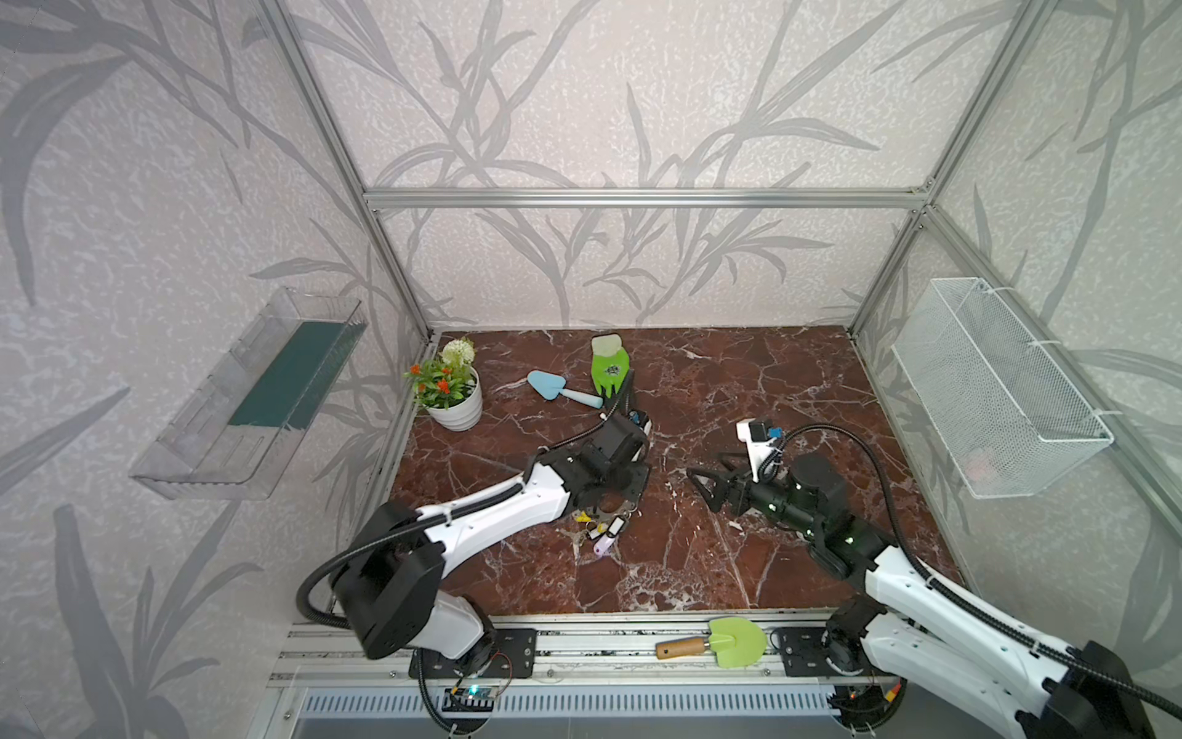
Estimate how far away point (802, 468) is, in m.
0.605
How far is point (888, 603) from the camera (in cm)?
54.9
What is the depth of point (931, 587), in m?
0.513
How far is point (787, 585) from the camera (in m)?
0.825
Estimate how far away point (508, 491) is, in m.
0.521
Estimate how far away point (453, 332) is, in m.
1.214
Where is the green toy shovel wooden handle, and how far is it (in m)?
(740, 636), 0.762 m
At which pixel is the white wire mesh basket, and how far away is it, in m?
(1004, 432), 0.778 m
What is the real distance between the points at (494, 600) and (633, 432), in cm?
43.3
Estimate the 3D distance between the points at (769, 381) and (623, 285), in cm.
44.1
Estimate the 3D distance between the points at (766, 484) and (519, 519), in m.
0.370
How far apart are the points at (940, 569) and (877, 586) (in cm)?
42.1
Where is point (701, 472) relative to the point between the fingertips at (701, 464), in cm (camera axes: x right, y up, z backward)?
-1.0, 0.0, 6.0
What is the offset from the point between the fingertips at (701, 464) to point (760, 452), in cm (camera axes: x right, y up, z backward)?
7.6, 3.4, 7.8
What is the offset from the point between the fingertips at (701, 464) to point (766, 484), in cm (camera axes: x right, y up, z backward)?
8.3, -1.3, 8.5
